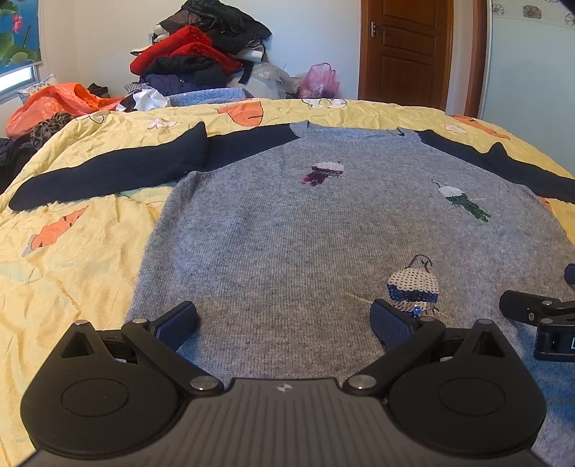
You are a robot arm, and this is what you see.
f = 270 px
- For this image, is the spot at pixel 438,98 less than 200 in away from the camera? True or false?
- true
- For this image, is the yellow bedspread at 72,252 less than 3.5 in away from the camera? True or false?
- false
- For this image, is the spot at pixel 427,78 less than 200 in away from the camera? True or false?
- true
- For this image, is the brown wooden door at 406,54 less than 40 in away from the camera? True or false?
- false
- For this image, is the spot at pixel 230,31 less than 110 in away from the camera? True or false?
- true
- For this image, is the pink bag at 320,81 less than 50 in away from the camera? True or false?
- false
